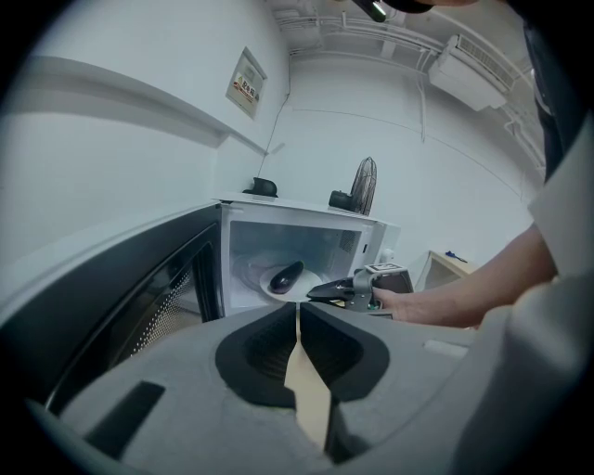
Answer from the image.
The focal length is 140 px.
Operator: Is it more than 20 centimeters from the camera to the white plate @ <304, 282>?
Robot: Yes.
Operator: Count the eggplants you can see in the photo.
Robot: one
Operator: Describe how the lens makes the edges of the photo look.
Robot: curved and dark, like a fisheye
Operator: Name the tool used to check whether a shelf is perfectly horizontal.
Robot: a spirit level
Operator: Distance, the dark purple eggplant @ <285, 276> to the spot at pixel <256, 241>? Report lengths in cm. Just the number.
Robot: 21.5
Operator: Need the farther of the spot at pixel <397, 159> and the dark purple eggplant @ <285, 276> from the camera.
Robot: spot at pixel <397, 159>
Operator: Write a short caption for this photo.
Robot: Eggplant on a plate in an open microwave
